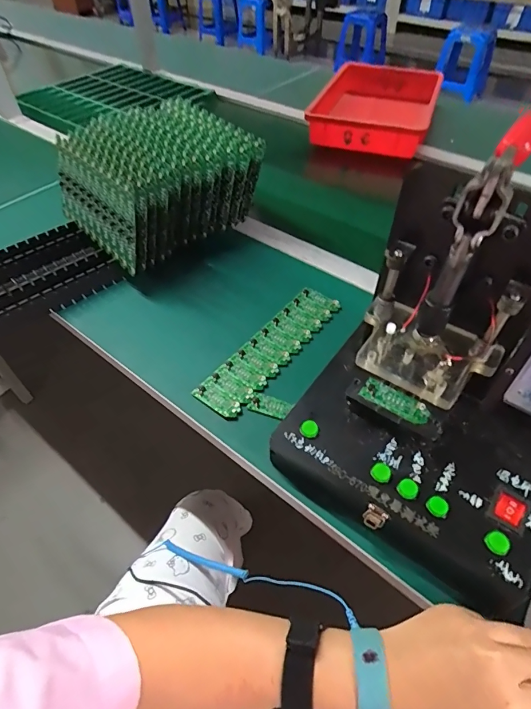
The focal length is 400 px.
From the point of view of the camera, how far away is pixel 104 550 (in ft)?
3.517

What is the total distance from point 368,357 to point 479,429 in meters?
0.133

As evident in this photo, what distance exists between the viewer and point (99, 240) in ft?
1.844

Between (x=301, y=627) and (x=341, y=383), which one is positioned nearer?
(x=301, y=627)

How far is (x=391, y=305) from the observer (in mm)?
353

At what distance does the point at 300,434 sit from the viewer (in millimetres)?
360

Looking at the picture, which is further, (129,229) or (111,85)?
(111,85)

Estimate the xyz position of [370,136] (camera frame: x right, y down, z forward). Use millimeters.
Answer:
(204, -423, 779)

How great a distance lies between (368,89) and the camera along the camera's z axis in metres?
0.995

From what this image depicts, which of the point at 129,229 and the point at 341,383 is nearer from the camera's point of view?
the point at 341,383

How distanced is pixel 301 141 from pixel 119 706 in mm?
1149

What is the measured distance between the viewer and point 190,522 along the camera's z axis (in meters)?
0.595

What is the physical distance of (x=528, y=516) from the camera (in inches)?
12.30

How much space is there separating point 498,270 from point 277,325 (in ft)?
0.868

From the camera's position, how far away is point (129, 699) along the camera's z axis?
26.6 cm

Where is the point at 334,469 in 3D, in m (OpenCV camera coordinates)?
(0.059, 0.098, 0.340)

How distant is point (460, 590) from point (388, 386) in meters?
0.171

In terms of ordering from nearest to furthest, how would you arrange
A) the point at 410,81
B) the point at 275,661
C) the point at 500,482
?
the point at 275,661
the point at 500,482
the point at 410,81

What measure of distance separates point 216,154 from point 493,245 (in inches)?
14.91

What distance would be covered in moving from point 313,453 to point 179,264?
0.345 metres

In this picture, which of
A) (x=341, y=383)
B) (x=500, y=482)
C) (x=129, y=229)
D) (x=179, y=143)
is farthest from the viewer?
(x=179, y=143)

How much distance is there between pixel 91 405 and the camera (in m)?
1.276

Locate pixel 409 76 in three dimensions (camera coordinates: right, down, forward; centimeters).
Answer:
(36.9, -70.9, 102.3)
